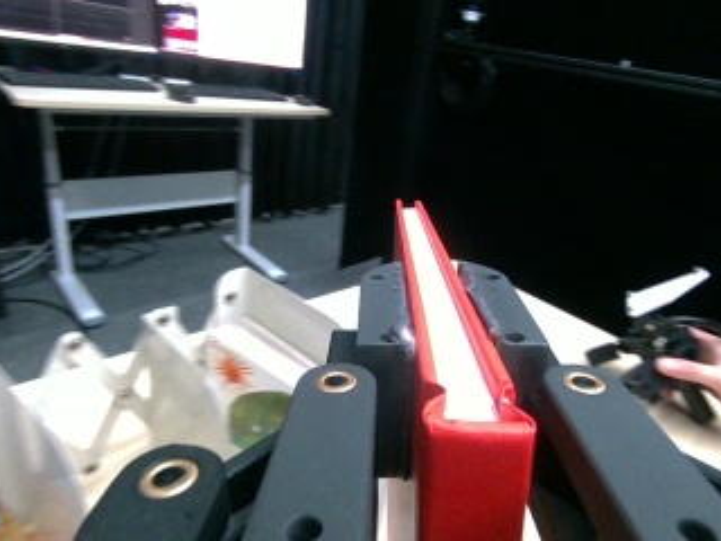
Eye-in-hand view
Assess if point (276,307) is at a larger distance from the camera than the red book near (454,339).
Yes.
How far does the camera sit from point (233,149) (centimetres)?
232.7
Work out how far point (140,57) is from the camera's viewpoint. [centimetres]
186.7
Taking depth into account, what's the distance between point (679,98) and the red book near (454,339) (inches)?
60.1
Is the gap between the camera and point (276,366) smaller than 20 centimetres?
No.
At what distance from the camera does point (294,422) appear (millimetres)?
62
